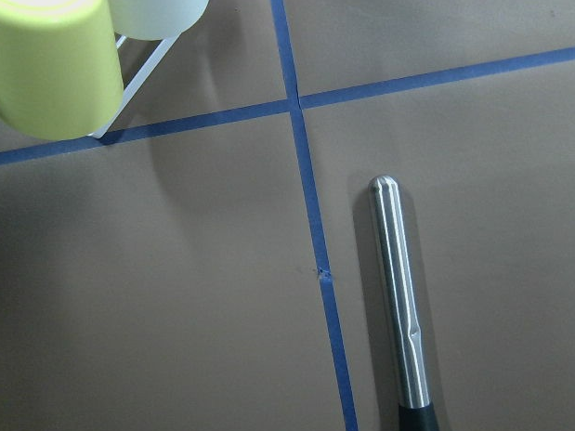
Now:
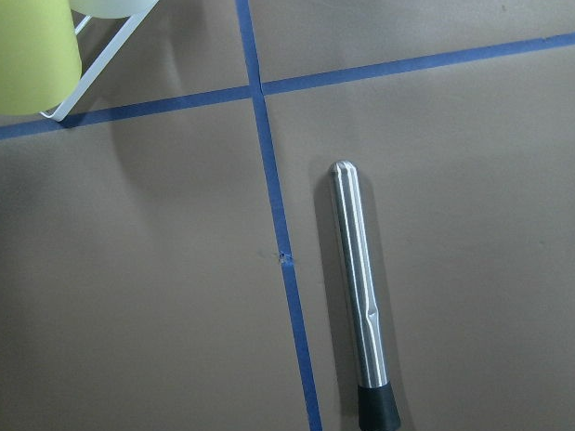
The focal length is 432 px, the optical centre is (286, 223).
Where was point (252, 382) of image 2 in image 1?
[290, 399]
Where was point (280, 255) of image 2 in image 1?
[319, 272]
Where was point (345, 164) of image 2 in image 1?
[386, 180]
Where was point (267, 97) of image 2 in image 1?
[305, 110]
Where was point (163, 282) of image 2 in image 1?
[202, 299]
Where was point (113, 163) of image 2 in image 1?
[152, 180]
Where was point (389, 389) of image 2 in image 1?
[432, 411]
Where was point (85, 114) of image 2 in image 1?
[124, 131]
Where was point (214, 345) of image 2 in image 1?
[252, 361]
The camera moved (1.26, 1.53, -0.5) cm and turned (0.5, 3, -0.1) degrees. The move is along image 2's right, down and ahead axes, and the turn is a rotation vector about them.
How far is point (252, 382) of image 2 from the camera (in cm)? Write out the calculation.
Same point in image 1: (290, 399)
Lens distortion: small
Corrected for the turn = (290, 399) rotated by (-0.5, -3, 0.1) degrees = (267, 404)
Shift in y = 404 - 382 = 22 px
Pixels from centre = 404 - 223 = 181 px
Depth = (focal length × move down - pixels from centre × move ahead) / shift = (432 × 1.53 - 181 × (-0.5)) / 22 = (660.96 - (-90.5)) / 22 = 751.46 / 22 = 34.2 cm
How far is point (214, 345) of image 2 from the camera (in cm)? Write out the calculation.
Same point in image 1: (252, 361)
Lens distortion: small
Corrected for the turn = (252, 361) rotated by (-0.5, -3, 0.1) degrees = (229, 366)
Shift in y = 366 - 345 = 21 px
Pixels from centre = 366 - 223 = 143 px
Depth = (focal length × move down - pixels from centre × move ahead) / shift = (432 × 1.53 - 143 × (-0.5)) / 21 = (660.96 - (-71.5)) / 21 = 732.46 / 21 = 34.9 cm
